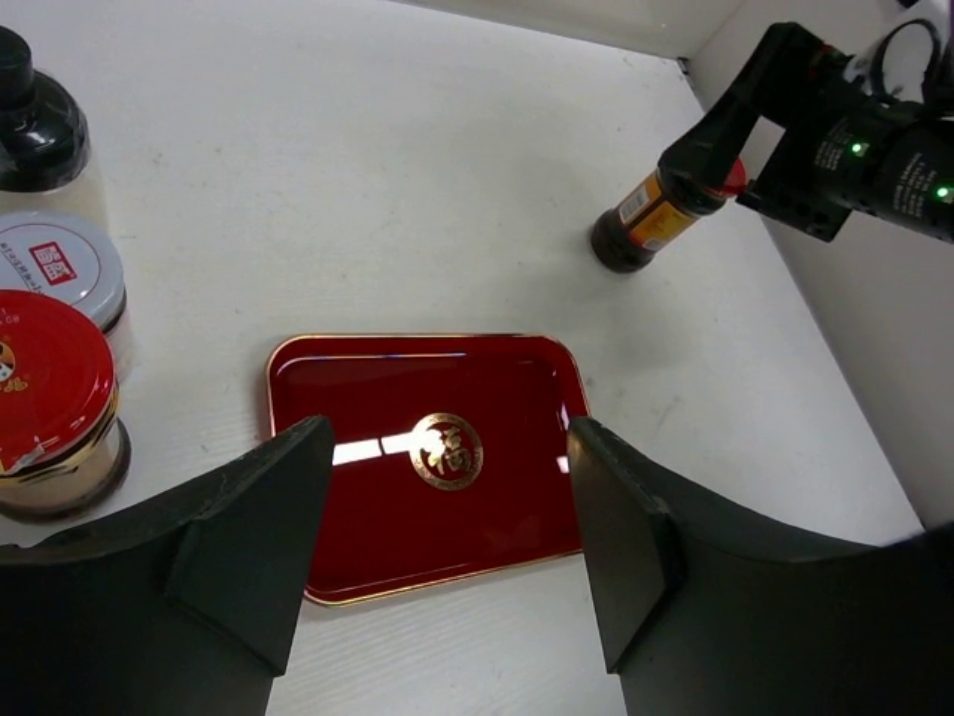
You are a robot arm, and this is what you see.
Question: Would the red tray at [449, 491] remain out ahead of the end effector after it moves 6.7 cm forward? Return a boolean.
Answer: True

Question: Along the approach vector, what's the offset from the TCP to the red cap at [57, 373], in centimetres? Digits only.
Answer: 4

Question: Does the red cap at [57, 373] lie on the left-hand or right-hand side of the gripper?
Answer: left

